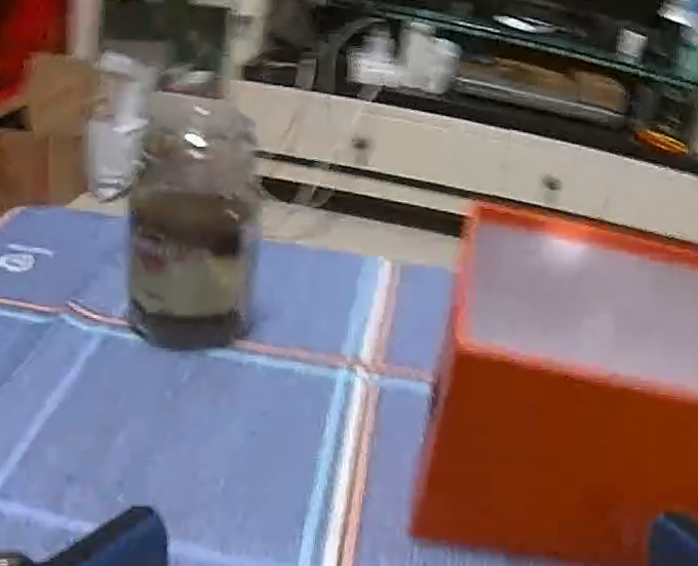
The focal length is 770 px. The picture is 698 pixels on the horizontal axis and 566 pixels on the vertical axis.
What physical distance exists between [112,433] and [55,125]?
1207 mm

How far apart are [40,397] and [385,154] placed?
1.26 m

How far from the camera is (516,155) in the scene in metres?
1.53

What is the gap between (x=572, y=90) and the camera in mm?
1555

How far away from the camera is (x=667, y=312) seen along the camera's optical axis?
0.43m

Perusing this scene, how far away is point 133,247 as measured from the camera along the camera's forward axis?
0.42m

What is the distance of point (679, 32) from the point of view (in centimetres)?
151.0

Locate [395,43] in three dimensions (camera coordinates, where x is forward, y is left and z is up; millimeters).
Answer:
(1566, -92, 508)

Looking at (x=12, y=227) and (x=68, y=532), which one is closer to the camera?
(x=68, y=532)

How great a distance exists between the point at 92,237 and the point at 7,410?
0.688 feet

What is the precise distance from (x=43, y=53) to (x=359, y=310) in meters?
1.33

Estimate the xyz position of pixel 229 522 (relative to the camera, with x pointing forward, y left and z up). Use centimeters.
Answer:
(32.4, 5.4, -10.5)

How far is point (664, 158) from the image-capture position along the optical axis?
148.2 centimetres

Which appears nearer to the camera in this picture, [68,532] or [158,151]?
[68,532]

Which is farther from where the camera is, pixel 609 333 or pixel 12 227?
pixel 12 227

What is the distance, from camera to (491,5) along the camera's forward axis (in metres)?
1.64

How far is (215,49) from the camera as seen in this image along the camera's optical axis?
1.70 metres

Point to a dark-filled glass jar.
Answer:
[192,243]

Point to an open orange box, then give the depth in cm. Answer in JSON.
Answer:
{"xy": [652, 460], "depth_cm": 28.3}
